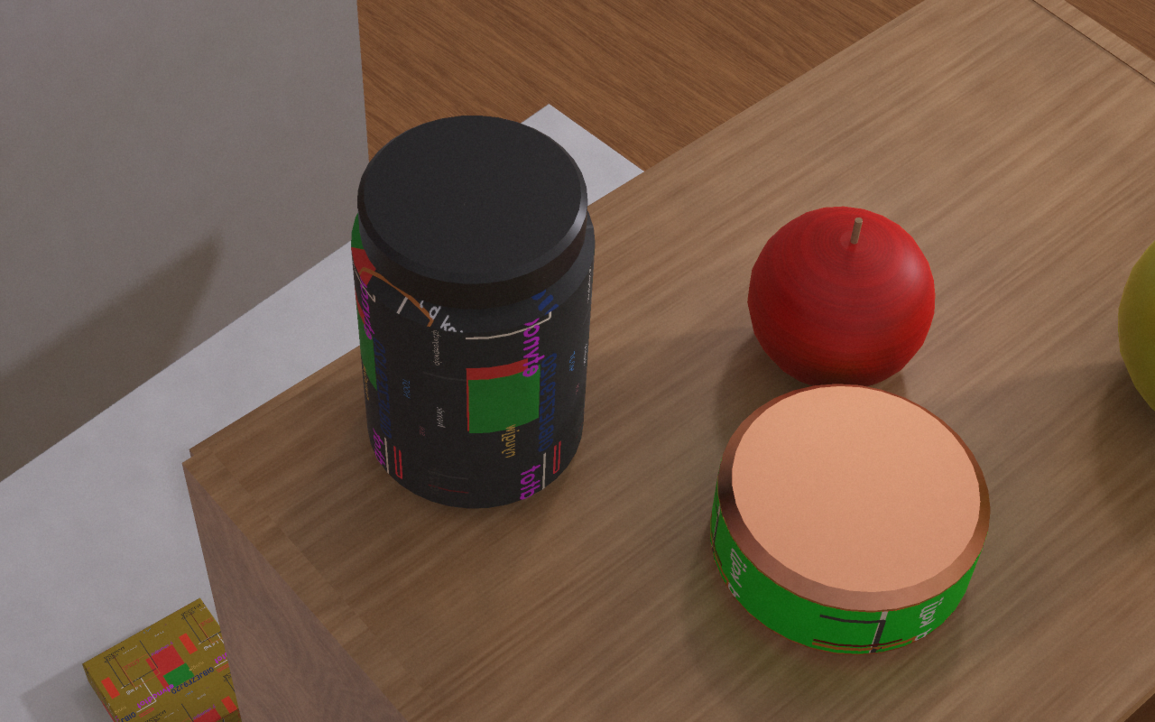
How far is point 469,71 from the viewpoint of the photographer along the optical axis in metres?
2.74

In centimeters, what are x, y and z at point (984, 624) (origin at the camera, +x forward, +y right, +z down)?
(58.1, 12.9, 8.3)

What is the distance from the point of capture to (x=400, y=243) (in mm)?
516

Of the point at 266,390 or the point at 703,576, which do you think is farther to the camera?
the point at 266,390

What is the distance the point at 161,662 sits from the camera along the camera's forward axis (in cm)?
110.1

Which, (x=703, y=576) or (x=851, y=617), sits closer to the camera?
(x=851, y=617)

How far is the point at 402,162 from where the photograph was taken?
0.54m

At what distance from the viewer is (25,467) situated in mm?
1212

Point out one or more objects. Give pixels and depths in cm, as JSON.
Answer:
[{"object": "box", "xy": [168, 672], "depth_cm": 109.7}, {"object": "can", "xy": [848, 518], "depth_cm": 56.2}]

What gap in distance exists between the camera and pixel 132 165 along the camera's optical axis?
149.8 centimetres

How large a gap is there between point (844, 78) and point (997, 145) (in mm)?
67

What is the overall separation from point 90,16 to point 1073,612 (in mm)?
997

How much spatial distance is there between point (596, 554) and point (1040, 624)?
142mm

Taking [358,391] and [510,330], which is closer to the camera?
[510,330]

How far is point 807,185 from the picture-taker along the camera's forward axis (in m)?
0.70

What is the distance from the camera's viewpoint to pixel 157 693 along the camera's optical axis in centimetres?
108.8

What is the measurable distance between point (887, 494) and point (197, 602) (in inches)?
25.90

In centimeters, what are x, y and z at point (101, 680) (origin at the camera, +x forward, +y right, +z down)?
(109.2, -28.3, 19.0)
